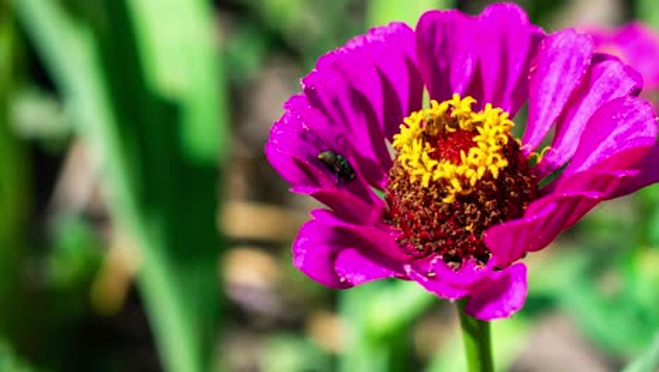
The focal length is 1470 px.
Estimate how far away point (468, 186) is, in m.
0.24
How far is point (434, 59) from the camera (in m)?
0.24
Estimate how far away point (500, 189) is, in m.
0.23
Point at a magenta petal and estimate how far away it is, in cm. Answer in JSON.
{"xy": [369, 92], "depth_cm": 24.1}
